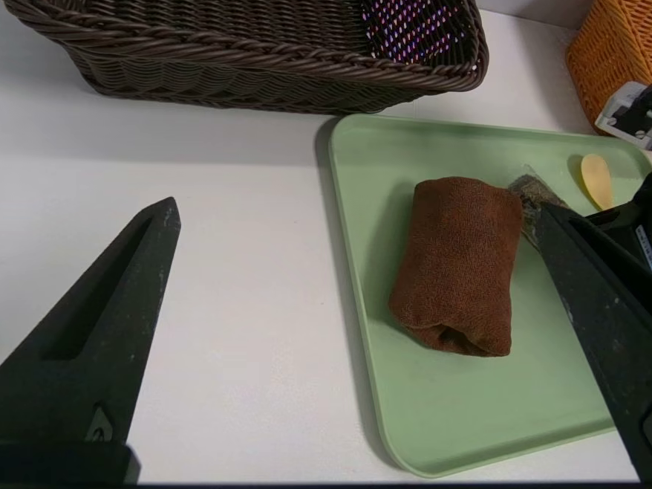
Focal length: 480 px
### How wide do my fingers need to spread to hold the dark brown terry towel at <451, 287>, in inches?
Close to 2.9 inches.

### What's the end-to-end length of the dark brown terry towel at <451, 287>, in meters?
Estimated 0.122 meters.

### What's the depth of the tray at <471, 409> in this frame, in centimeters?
Around 33.5 centimeters.

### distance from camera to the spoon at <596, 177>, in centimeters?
Estimated at 47.5 centimeters.

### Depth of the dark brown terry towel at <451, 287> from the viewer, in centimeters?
It's about 30.1 centimeters away.

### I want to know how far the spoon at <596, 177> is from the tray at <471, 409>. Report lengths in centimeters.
It comes to 28.4 centimeters.

